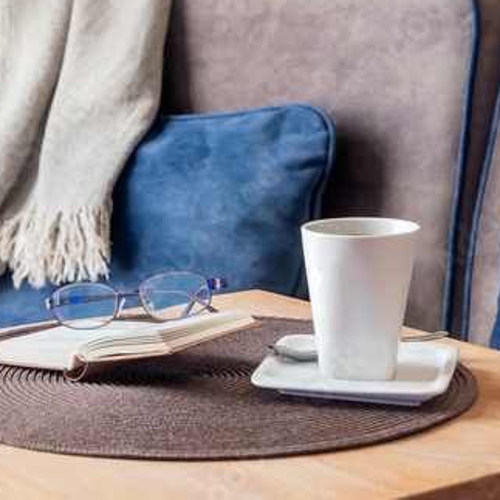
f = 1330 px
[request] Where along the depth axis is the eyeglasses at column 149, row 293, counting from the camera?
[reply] The eyeglasses at column 149, row 293 has a depth from the camera of 1.044 meters.
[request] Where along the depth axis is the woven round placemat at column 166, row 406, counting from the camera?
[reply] The woven round placemat at column 166, row 406 has a depth from the camera of 0.844 meters.
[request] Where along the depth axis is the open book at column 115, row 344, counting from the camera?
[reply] The open book at column 115, row 344 has a depth from the camera of 0.893 meters.
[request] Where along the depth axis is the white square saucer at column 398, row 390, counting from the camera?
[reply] The white square saucer at column 398, row 390 has a depth from the camera of 0.831 meters.
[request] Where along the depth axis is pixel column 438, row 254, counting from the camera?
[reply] Pixel column 438, row 254 has a depth from the camera of 1.398 meters.
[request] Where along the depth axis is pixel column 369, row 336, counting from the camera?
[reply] Pixel column 369, row 336 has a depth from the camera of 0.851 meters.
